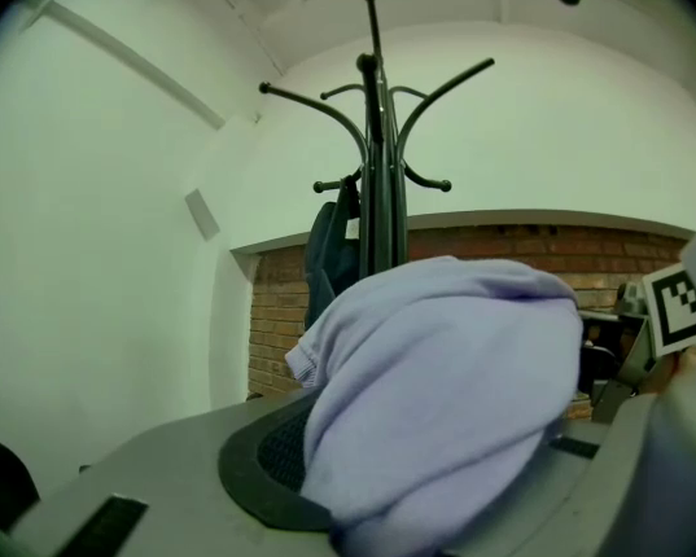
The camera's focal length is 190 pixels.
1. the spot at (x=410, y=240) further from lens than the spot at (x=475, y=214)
Yes
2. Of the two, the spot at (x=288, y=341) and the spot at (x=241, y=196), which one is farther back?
spot at (x=241, y=196)
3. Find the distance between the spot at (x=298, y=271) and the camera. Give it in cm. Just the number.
80.9
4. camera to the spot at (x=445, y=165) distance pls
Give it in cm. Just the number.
50.0
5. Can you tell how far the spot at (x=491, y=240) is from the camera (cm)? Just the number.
53.0
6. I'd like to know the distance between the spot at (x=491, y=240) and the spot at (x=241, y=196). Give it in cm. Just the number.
106.5
